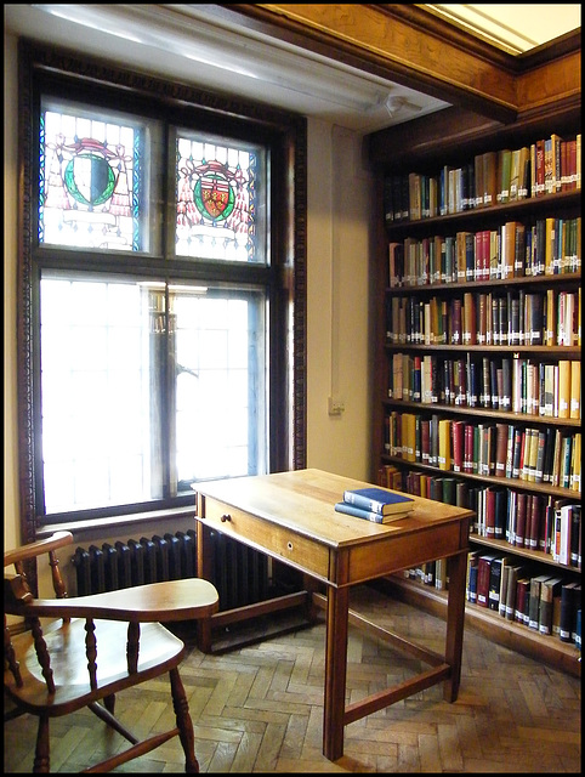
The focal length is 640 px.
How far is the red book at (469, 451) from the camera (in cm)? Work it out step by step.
Edge pixels: (469, 424), (468, 472)
Real size ≈ 25.8 cm
Size in the image = √((469 - 468)² + (472 - 424)²) = 48 px
Depth = focal length · real size / size in the image = 640 · 25.8 / 48 = 344.0 cm
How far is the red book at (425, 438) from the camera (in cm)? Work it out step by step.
Edge pixels: (425, 420), (425, 461)
Real size ≈ 24.0 cm
Size in the image = 461 - 420 = 41 px
Depth = focal length · real size / size in the image = 640 · 24.0 / 41 = 374.6 cm
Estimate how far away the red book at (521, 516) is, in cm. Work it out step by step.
Edge pixels: (522, 494), (519, 546)
Real size ≈ 26.6 cm
Size in the image = √((522 - 519)² + (546 - 494)²) = 52 px
Depth = focal length · real size / size in the image = 640 · 26.6 / 52 = 327.4 cm
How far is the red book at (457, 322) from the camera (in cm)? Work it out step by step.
Edge pixels: (456, 299), (455, 344)
Real size ≈ 24.8 cm
Size in the image = √((456 - 455)² + (344 - 299)²) = 45 px
Depth = focal length · real size / size in the image = 640 · 24.8 / 45 = 352.7 cm
